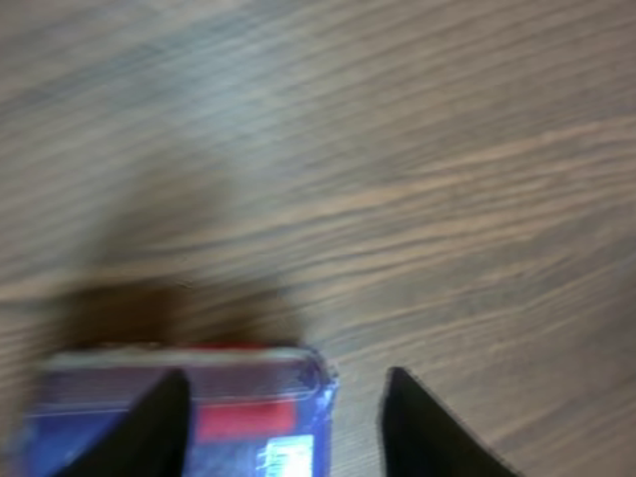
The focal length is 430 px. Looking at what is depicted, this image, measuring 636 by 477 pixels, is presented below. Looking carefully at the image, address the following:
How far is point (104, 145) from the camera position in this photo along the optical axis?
0.605 ft

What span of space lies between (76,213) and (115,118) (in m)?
0.047

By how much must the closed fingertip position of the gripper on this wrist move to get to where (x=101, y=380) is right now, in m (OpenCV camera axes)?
(-0.075, 0.022, 0.065)

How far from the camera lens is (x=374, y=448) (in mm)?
77

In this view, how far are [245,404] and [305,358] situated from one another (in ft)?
0.130

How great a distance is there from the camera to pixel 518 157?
0.245 m

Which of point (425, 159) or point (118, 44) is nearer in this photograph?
point (118, 44)

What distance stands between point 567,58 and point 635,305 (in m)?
0.156

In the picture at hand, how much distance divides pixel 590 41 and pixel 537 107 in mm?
47

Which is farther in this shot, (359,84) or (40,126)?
(359,84)

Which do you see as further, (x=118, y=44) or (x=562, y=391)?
(x=562, y=391)

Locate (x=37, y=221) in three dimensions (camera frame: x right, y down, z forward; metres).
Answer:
(-0.125, -0.007, 0.181)

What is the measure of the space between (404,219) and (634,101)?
0.154m

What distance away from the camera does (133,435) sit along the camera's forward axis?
0.209 feet

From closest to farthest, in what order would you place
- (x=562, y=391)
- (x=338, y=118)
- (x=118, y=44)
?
(x=118, y=44) → (x=338, y=118) → (x=562, y=391)

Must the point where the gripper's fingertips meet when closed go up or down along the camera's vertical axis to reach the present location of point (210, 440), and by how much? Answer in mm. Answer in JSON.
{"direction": "down", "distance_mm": 42}

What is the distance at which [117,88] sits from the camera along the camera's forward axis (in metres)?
0.183

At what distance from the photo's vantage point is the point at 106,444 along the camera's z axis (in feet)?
0.202

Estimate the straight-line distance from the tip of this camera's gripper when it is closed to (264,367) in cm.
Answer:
9.1

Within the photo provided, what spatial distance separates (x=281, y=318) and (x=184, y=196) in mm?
78

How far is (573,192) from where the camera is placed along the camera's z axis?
0.258 meters

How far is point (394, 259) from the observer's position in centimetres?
23.2

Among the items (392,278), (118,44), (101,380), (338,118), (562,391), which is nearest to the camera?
(101,380)

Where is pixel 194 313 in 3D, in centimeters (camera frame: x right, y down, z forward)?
(-6.1, 3.7, 20.6)

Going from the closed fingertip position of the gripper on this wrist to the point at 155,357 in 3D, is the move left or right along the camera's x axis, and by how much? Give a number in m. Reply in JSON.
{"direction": "left", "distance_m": 0.062}

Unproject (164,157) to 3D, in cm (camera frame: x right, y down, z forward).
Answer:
(-7.1, -3.7, 19.3)

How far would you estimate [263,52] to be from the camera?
7.82 inches
